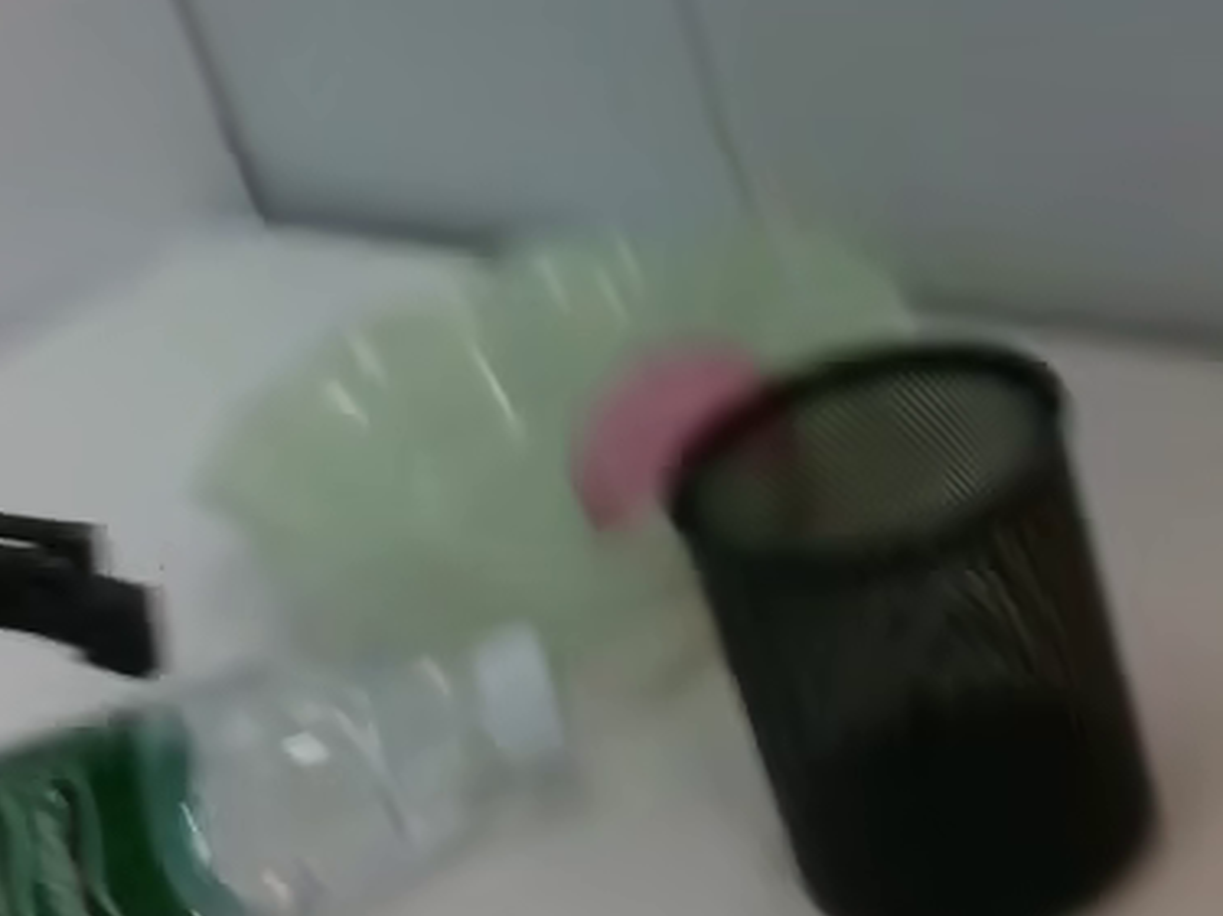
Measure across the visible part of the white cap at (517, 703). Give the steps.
Real size: about 3.4 cm
Endpoints: (505, 627), (529, 768)
Size in pixels = sqrt((529 - 505)^2 + (768 - 627)^2) = 143 px
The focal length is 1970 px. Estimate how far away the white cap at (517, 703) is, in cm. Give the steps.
Distance from the camera = focal length * real size / size in pixels = 1970 * 3.4 / 143 = 46.8 cm
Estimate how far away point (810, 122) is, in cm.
67.7
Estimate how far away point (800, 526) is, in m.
0.439
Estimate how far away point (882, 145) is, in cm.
65.7
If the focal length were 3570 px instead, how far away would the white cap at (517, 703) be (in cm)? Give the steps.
Distance from the camera = focal length * real size / size in pixels = 3570 * 3.4 / 143 = 84.9 cm
